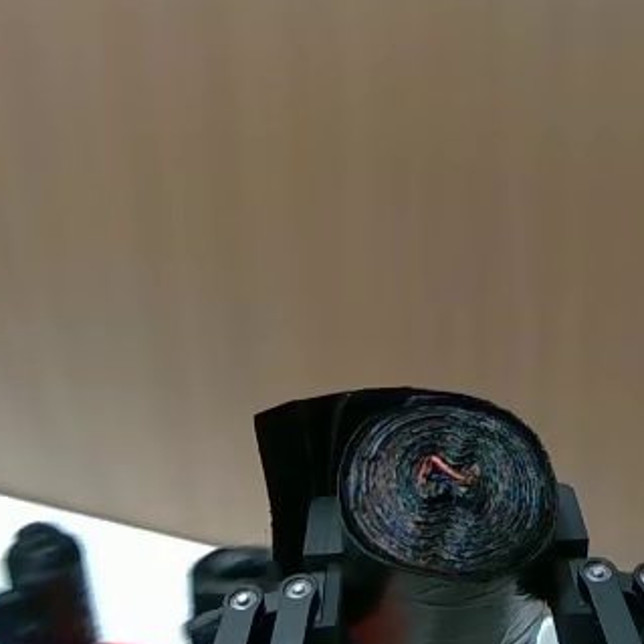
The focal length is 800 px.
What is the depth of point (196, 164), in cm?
49.3
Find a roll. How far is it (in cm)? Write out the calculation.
Location: (447, 493)
Endpoints: (349, 545), (552, 533)
Span in the image = √((552 − 349)² + (545 − 533)²) = 203 px
Real span ≈ 3.5 cm
Distance = focal length × real span ÷ span in the image = 800 × 3.5 ÷ 203 = 13.8 cm
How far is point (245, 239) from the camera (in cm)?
50.0
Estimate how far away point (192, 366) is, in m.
0.548
